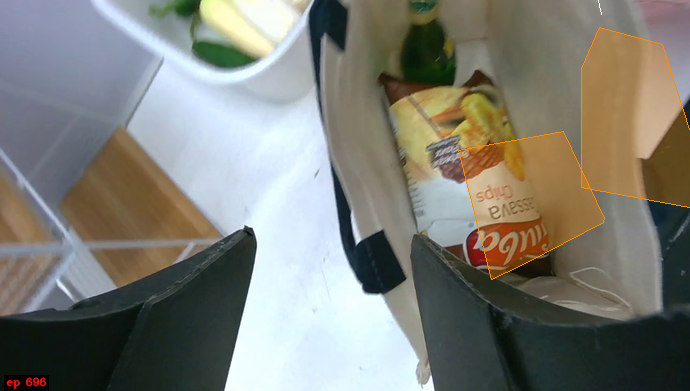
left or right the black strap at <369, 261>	right
